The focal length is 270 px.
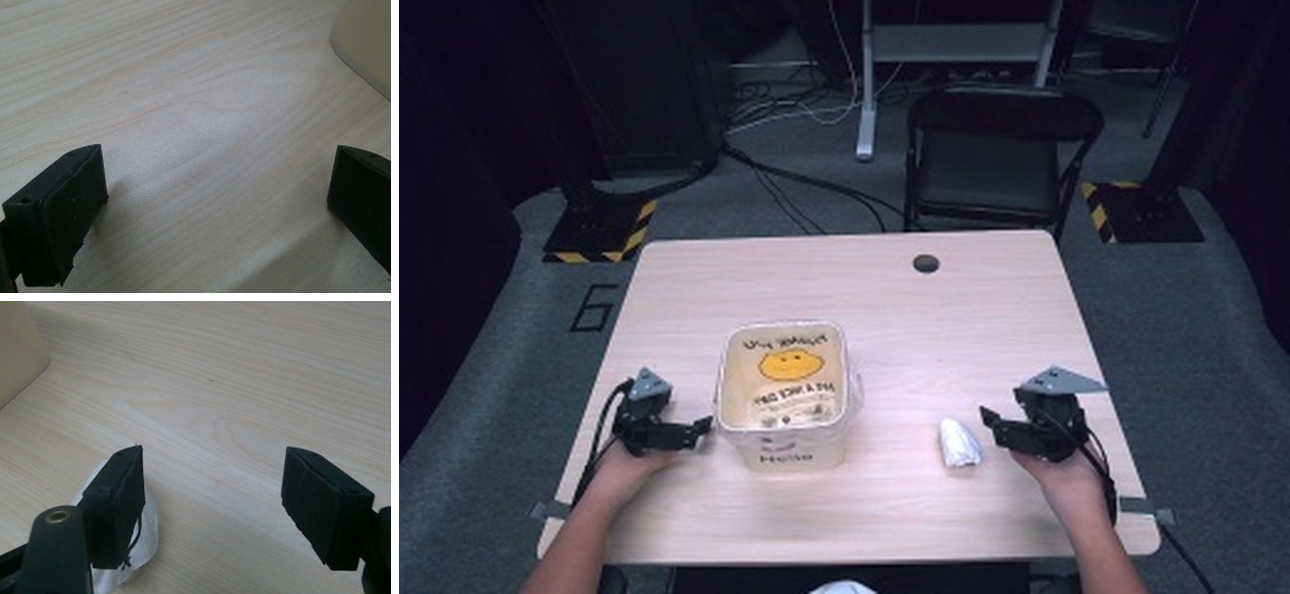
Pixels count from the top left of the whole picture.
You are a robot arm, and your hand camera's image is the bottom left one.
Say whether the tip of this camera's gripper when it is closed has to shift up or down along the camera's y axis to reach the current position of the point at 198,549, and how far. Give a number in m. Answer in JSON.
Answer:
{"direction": "down", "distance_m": 0.055}

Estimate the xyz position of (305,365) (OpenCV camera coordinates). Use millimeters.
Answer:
(105, -79, 254)

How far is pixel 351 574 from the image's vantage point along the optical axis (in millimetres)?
152

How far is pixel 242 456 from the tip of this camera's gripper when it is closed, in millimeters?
89

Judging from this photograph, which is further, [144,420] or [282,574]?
[144,420]

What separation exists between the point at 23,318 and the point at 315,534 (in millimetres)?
267

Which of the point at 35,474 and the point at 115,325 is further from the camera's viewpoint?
the point at 115,325

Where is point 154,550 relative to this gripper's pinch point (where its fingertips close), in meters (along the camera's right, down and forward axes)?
(-0.030, 0.053, 0.039)

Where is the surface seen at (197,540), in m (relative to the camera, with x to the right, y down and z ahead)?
(0.001, 0.058, 0.163)

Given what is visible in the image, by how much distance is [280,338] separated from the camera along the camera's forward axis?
0.28 meters

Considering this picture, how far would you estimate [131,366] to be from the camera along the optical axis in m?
0.26

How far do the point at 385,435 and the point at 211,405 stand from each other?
0.448 ft

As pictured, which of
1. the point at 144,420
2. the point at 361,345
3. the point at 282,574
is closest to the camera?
the point at 282,574

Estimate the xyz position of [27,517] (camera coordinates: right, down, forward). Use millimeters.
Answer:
(-112, 47, 173)

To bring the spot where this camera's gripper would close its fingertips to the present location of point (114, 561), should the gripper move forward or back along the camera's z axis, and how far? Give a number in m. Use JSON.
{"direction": "back", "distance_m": 0.041}

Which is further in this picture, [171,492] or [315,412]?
[315,412]

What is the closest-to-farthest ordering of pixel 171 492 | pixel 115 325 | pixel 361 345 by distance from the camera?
pixel 171 492 < pixel 361 345 < pixel 115 325

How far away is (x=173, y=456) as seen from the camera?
0.20 metres

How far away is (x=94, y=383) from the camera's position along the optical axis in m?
0.24

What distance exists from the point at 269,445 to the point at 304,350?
12.8 centimetres

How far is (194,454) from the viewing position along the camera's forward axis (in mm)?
199

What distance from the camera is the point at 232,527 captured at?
16.8 cm

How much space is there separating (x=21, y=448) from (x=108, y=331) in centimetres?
16.2

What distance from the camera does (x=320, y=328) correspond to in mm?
288

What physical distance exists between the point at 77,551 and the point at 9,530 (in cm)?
15.3

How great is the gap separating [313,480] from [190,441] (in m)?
0.13

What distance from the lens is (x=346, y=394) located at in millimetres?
232
